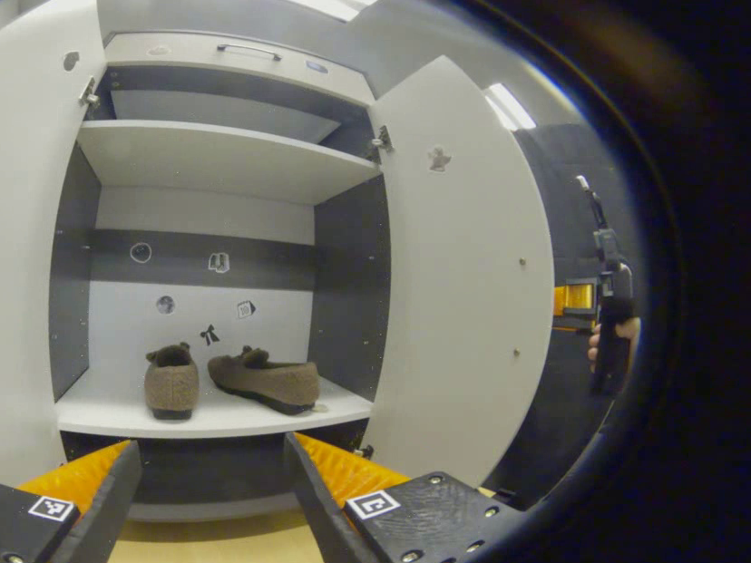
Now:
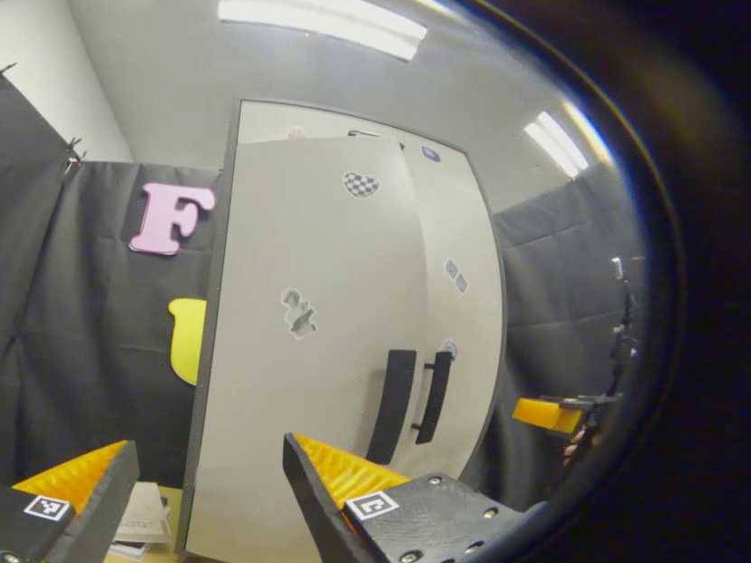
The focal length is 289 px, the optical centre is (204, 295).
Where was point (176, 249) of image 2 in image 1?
hidden
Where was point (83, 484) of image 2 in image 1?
on the gripper
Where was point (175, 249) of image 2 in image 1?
hidden
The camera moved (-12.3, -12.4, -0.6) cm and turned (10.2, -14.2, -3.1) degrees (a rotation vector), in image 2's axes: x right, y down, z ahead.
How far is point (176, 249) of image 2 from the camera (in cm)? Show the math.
Same point in image 1: hidden, so can't triangulate
Depth ≈ 105.3 cm
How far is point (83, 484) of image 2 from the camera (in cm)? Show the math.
Same point in image 1: it moves with the camera, so can't triangulate
Depth ≈ 8.8 cm
